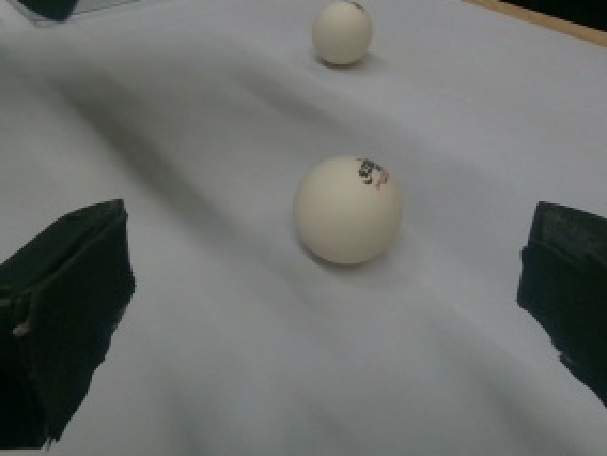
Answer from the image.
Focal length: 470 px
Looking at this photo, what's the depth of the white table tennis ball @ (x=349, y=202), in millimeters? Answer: Approximately 154 mm
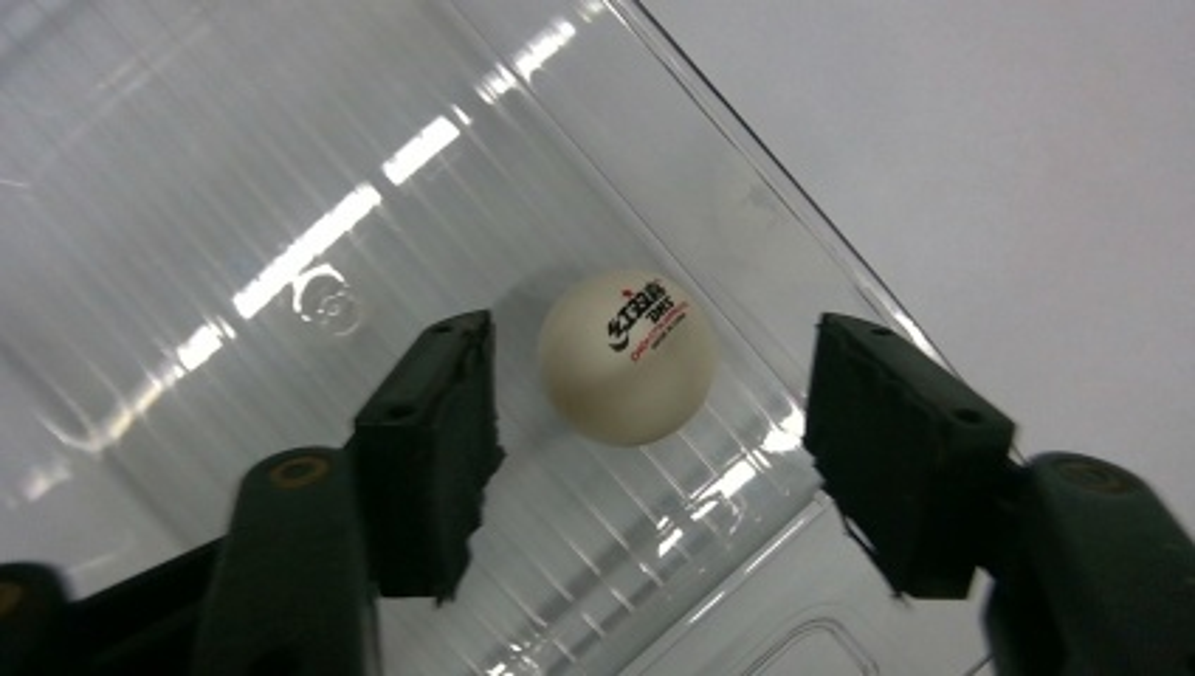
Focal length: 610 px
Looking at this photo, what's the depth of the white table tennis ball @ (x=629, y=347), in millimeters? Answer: Approximately 135 mm
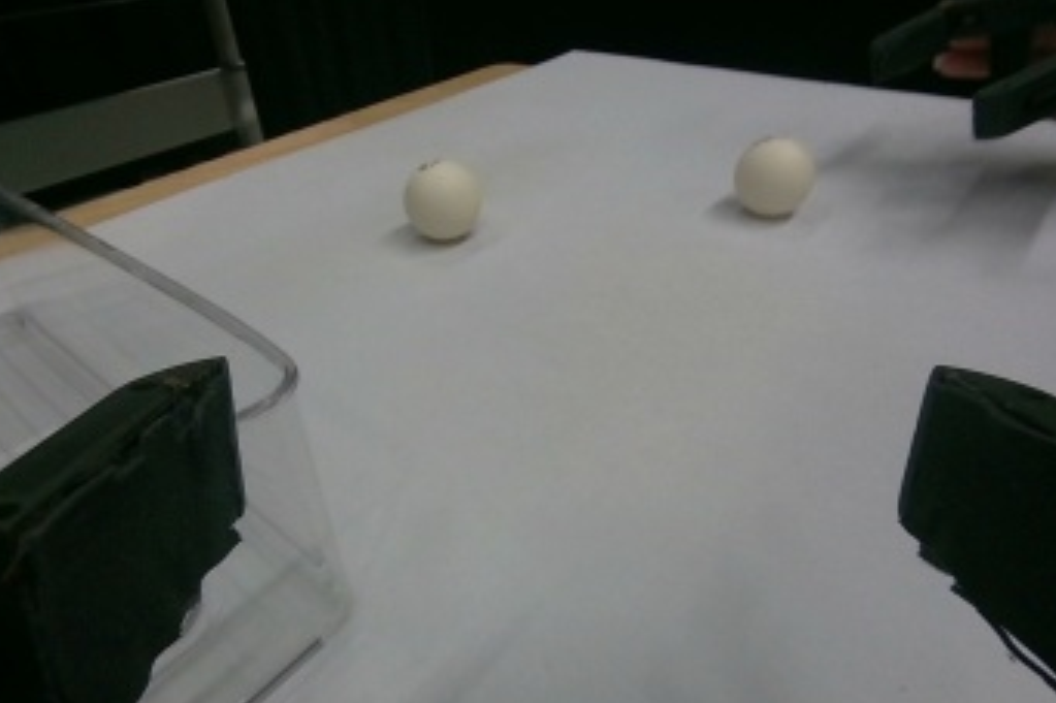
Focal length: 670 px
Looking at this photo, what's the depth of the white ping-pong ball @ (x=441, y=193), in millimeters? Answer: Approximately 334 mm
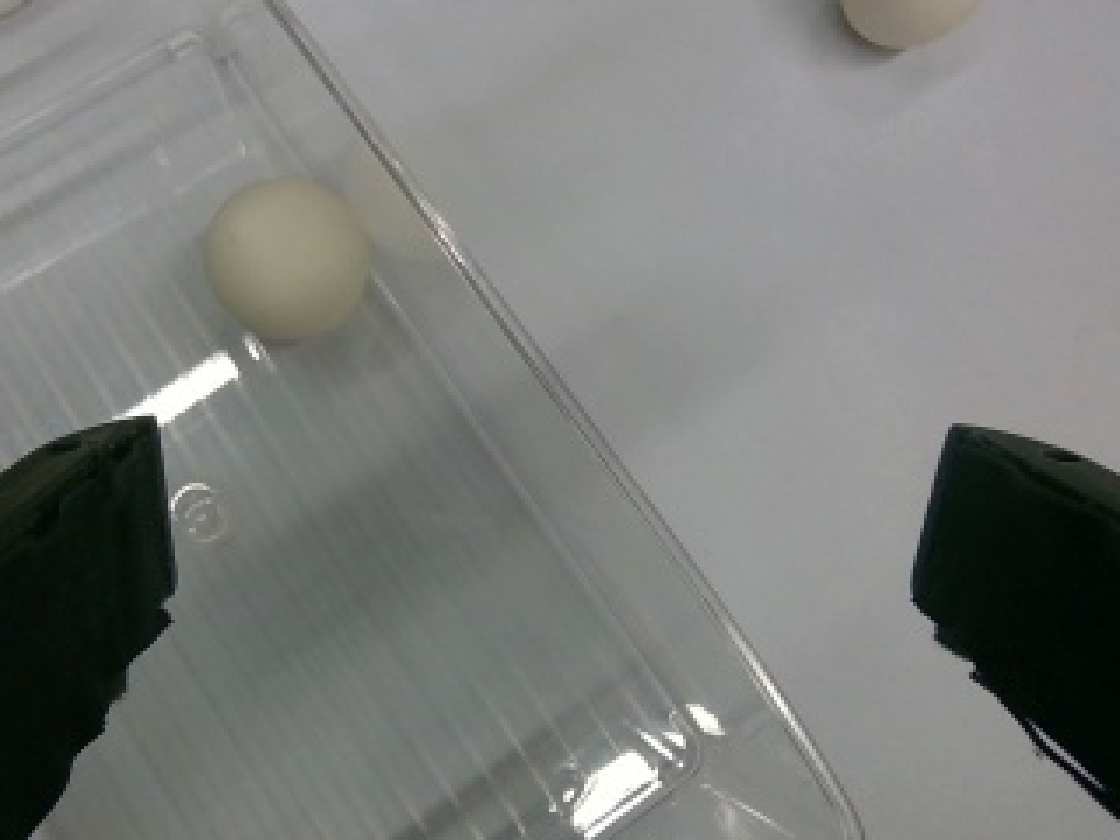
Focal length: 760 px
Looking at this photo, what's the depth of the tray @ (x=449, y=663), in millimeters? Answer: Approximately 199 mm
